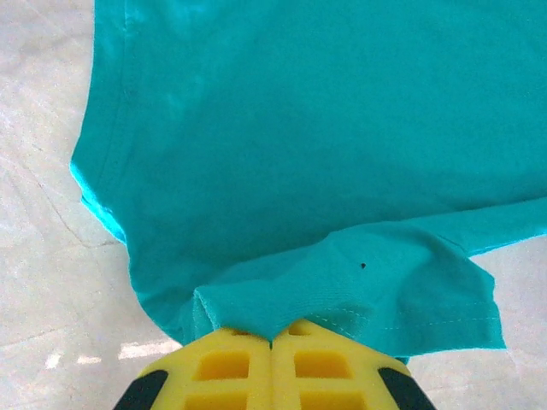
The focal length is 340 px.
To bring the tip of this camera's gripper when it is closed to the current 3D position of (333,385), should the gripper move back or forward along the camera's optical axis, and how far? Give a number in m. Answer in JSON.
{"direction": "back", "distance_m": 0.034}

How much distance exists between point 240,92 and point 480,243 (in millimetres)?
209

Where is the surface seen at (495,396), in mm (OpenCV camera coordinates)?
(224, 188, 328)

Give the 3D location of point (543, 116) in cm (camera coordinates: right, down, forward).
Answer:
(24.9, -8.1, 30.1)

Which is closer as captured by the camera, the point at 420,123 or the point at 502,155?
the point at 420,123

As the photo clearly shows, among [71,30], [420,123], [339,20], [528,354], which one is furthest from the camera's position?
[528,354]

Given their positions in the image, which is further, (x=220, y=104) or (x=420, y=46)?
(x=420, y=46)

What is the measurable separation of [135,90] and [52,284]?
123mm

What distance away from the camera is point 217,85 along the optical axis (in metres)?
0.208

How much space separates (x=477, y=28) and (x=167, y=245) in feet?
0.952

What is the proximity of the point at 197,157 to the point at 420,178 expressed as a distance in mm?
172

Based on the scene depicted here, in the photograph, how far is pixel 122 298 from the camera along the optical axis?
207mm

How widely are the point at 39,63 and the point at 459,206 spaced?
12.17 inches

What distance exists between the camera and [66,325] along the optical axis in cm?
19.9

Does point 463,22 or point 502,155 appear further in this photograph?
point 502,155

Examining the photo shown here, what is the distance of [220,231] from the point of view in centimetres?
21.7

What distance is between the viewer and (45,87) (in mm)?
181

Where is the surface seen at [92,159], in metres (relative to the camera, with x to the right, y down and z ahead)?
(-0.095, -0.025, 0.181)

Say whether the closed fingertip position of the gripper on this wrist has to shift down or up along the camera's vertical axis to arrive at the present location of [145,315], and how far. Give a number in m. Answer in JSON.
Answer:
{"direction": "down", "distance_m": 0.035}

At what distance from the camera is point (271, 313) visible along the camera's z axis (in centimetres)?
8.4

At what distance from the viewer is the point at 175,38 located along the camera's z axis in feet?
0.649

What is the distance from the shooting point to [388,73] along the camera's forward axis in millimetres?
245

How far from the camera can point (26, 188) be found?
0.184m

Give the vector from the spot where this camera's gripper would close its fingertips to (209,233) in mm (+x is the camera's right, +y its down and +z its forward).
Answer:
(-38, -18, 122)

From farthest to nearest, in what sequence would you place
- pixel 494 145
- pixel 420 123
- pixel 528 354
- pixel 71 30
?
1. pixel 528 354
2. pixel 494 145
3. pixel 420 123
4. pixel 71 30

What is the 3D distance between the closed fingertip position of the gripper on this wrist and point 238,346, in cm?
2.3

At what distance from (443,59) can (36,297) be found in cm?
32.5
